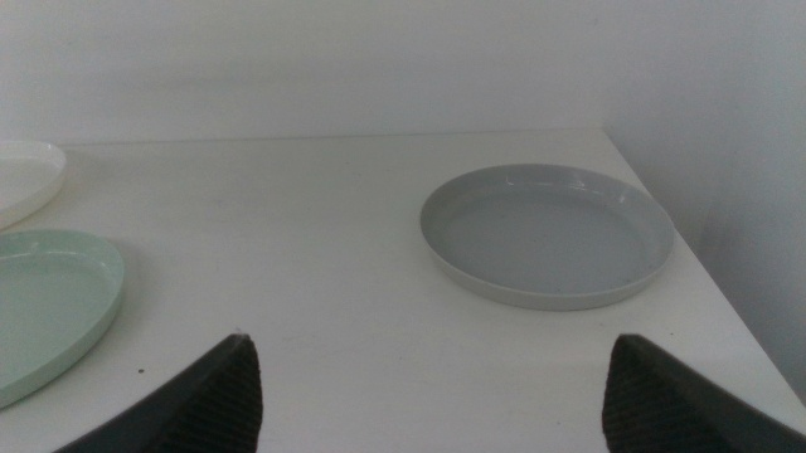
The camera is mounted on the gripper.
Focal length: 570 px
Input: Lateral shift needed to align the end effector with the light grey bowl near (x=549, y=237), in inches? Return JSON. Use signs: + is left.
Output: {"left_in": -4.1}
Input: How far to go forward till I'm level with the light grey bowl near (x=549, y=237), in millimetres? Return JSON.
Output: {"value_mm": 307}
